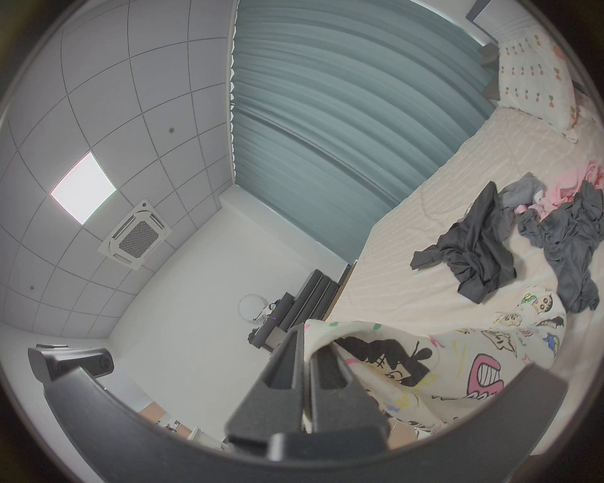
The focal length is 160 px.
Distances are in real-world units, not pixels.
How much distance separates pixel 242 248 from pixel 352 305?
2.55m

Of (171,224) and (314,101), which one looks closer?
(314,101)

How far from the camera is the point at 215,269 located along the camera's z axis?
2.78 m

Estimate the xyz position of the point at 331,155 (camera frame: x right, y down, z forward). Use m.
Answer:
(0.331, -0.959, 1.662)

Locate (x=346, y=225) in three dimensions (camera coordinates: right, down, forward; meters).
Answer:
(0.667, -0.239, 2.366)

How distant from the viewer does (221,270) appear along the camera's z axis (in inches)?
110.08

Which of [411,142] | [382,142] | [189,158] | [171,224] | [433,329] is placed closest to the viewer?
[433,329]

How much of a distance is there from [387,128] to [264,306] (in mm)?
3001

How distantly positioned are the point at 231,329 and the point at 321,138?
121.20 inches

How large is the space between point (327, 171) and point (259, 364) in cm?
311.3

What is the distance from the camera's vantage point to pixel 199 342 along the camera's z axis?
219.6 centimetres

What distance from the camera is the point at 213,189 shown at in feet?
9.02

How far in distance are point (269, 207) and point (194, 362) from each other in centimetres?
314.7

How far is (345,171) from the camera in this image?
172.7cm

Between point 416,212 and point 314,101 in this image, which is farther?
point 314,101

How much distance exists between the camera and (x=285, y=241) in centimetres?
294.0

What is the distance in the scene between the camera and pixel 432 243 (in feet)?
2.07

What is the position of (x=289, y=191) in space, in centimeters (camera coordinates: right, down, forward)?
(-18.3, -78.6, 249.3)

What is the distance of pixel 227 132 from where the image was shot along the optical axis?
212.5 cm

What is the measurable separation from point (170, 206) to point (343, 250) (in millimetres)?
2946

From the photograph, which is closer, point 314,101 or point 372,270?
point 372,270

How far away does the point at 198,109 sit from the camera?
56.71 inches

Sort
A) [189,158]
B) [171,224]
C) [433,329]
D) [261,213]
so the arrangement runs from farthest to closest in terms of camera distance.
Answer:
[261,213], [171,224], [189,158], [433,329]
